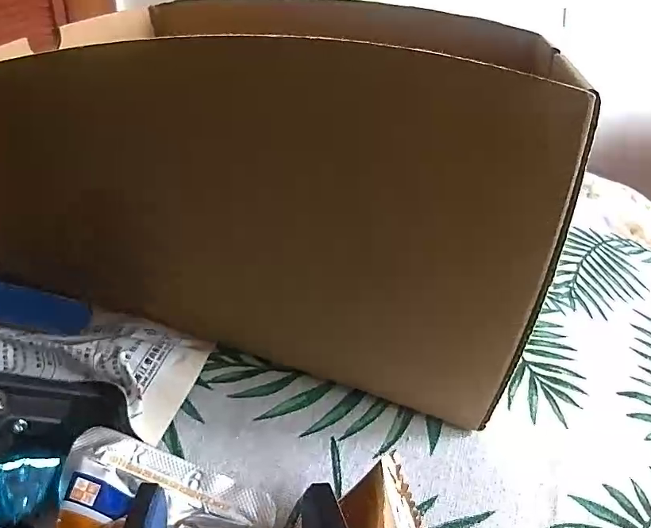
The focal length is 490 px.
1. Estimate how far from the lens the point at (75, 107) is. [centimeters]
Looks like 15 cm.
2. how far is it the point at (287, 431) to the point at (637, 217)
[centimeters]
Roughly 115 cm.
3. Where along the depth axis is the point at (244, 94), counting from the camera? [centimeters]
It's roughly 13 cm from the lens.
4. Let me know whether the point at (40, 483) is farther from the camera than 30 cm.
No.
